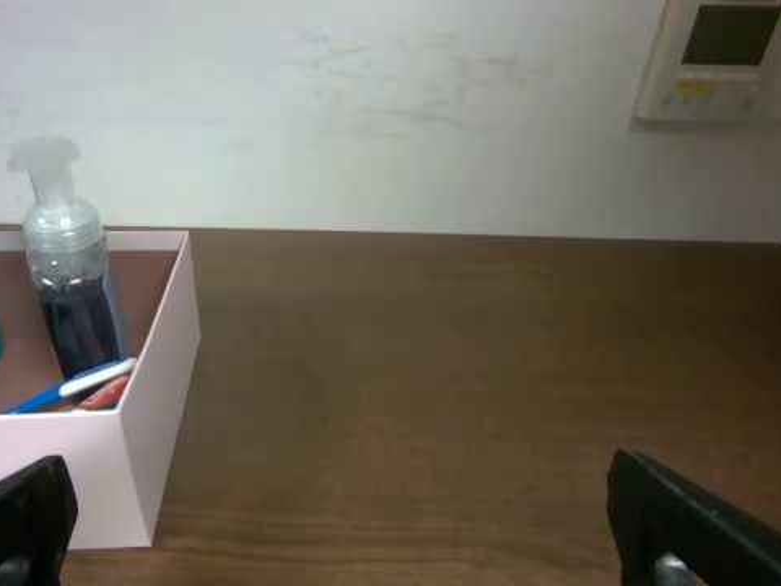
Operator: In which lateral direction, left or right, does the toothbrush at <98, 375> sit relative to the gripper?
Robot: The answer is left.
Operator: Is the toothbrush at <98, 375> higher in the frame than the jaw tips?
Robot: Yes.
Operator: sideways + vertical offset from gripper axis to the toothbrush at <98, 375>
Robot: The gripper should go 0.146 m left and 0.115 m down.
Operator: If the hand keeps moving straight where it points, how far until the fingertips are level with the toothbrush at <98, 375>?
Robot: Looks like 0.208 m.
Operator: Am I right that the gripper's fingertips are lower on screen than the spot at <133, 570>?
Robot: No.
